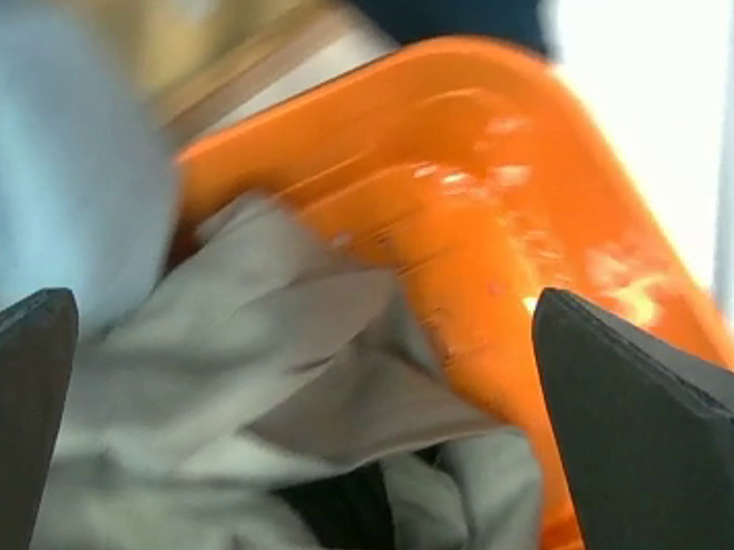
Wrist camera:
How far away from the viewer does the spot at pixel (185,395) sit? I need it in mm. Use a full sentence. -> The spot at pixel (185,395) sits 359 mm from the camera.
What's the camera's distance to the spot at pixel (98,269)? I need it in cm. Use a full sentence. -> The spot at pixel (98,269) lies at roughly 31.0 cm from the camera.
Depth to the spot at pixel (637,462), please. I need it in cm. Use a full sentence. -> The estimated depth of the spot at pixel (637,462) from the camera is 11.0 cm.
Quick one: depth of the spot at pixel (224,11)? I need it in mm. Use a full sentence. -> From the viewpoint of this photo, the spot at pixel (224,11) is 567 mm away.
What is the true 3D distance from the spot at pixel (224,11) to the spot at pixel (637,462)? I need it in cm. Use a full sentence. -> The real-world distance between the spot at pixel (224,11) and the spot at pixel (637,462) is approximately 52.3 cm.
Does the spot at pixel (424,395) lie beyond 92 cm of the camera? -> No.
